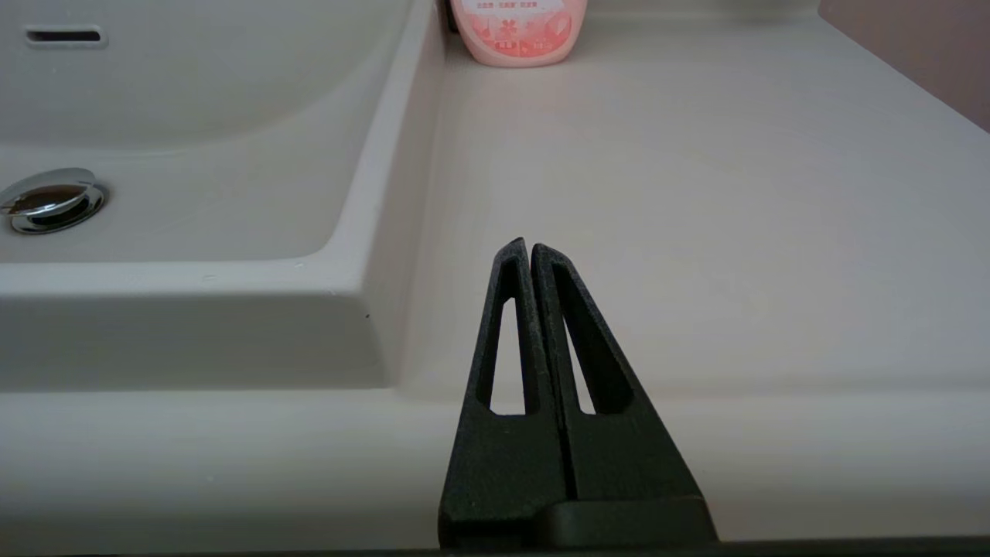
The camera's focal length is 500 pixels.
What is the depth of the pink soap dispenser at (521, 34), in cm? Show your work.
Real size ≈ 9.3 cm
Edge pixels: (460, 34), (578, 34)
Size in the image = 578 − 460 = 118 px
Distance from the camera = focal length × real size ÷ size in the image = 500 × 9.3 ÷ 118 = 39.4 cm
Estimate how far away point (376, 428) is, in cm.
18.4
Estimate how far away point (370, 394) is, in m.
0.194
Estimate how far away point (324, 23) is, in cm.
39.0
